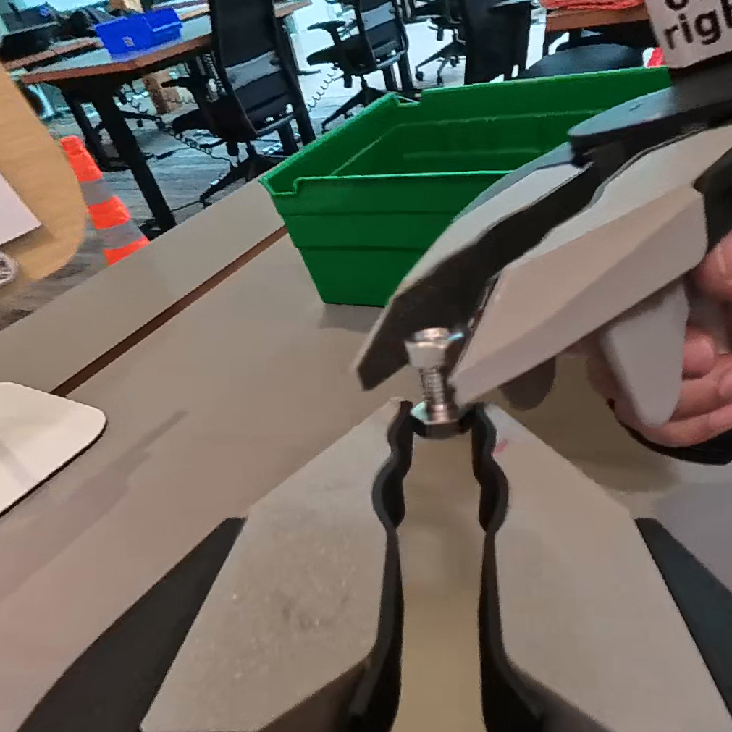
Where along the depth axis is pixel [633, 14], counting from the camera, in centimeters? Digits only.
147.5

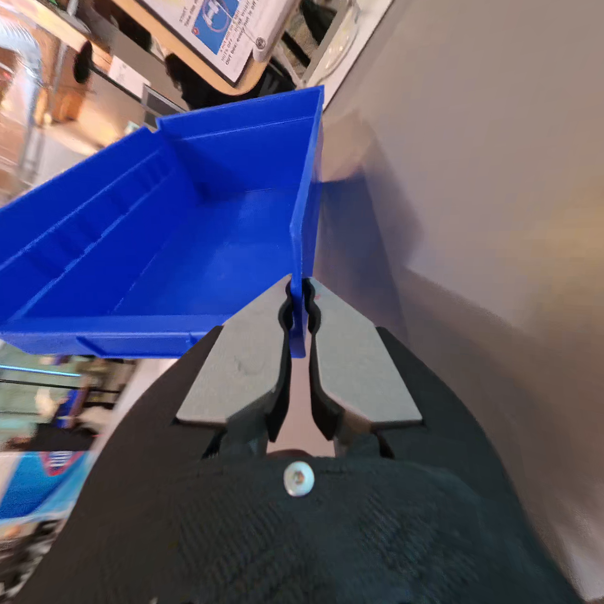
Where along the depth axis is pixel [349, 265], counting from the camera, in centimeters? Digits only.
25.2

